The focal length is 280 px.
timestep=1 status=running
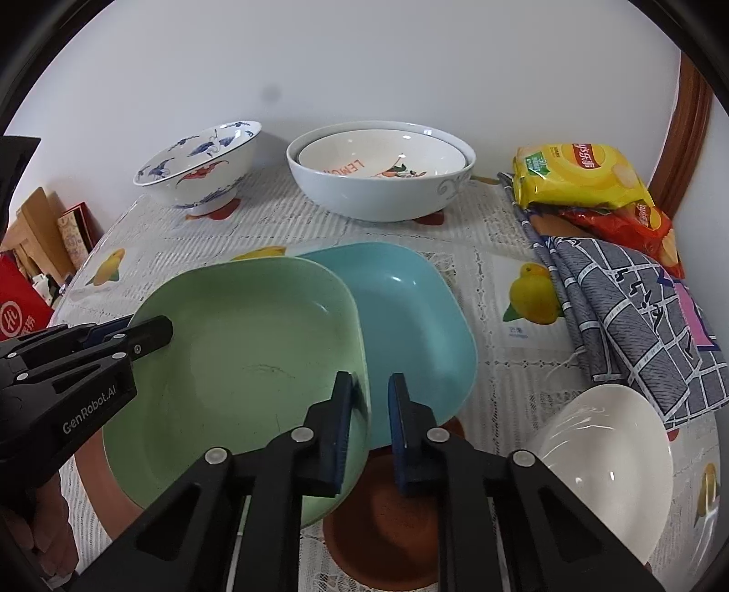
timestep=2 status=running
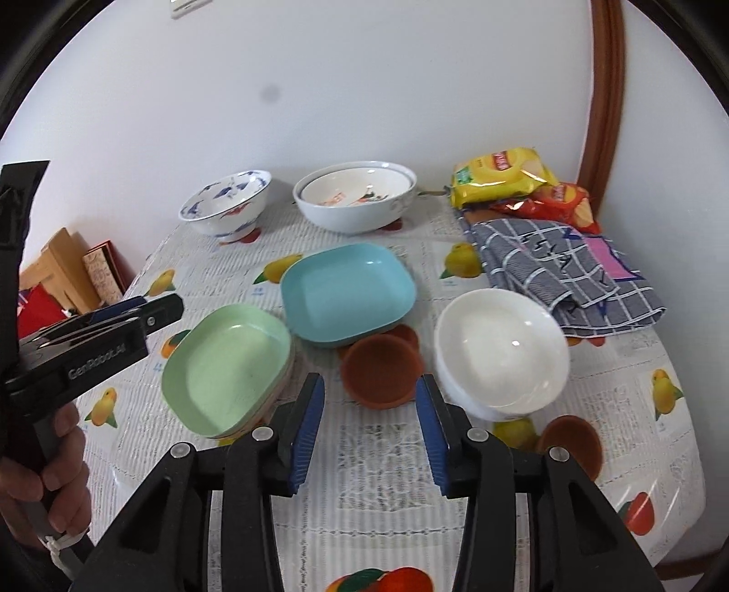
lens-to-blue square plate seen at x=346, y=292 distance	0.33 m
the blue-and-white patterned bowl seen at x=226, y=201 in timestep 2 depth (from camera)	0.48 m
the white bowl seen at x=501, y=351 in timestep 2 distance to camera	0.24 m
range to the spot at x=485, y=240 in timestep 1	0.26 m
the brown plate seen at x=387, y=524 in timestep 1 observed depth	0.11 m
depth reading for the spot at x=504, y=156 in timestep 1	0.34 m
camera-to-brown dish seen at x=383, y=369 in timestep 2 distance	0.25 m
